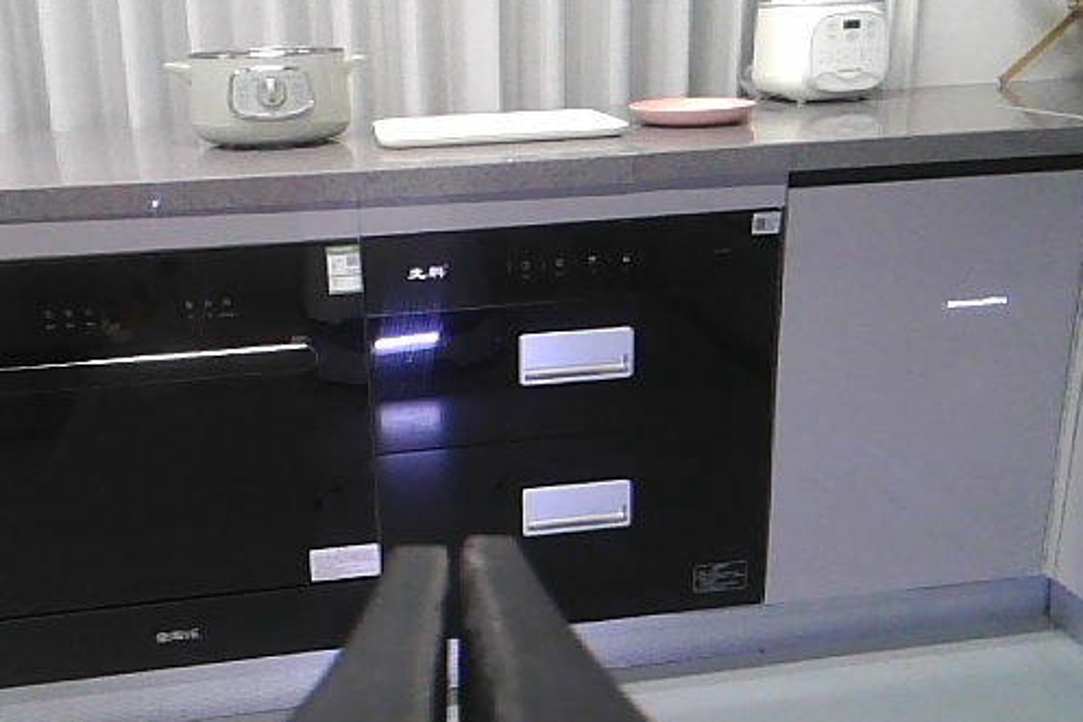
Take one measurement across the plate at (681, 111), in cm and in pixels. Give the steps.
Actual size ≈ 17.9 cm
Edges: (630, 111), (750, 111)
Size in the image = 750 − 630 = 120 px
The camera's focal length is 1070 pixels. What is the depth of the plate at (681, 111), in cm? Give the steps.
Distance = focal length × actual size ÷ size in the image = 1070 × 17.9 ÷ 120 = 159.6 cm
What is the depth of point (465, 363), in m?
1.47
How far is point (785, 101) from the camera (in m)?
1.91
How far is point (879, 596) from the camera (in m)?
1.70
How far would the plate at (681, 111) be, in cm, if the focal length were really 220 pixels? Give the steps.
Distance = focal length × actual size ÷ size in the image = 220 × 17.9 ÷ 120 = 32.8 cm
